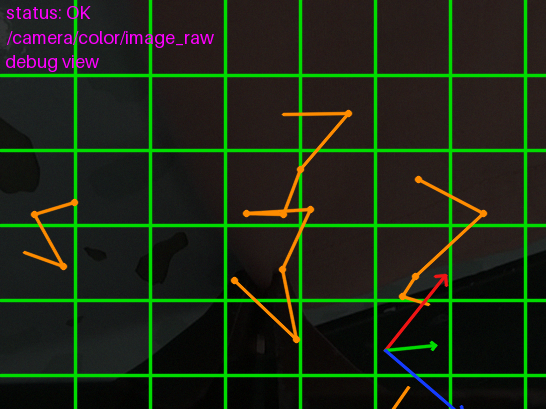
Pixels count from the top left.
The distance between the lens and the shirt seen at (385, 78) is one hundred twenty-three millimetres.
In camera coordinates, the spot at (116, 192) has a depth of one hundred twenty-four millimetres.
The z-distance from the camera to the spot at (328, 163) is one hundred thirty-two millimetres.
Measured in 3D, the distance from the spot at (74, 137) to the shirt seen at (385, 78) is seventy-five millimetres.
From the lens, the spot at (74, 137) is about one hundred fourteen millimetres away.
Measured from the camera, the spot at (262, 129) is one hundred twenty-three millimetres away.
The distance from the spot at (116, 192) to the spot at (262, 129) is thirty-nine millimetres.
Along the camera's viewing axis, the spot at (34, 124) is one hundred ten millimetres out.
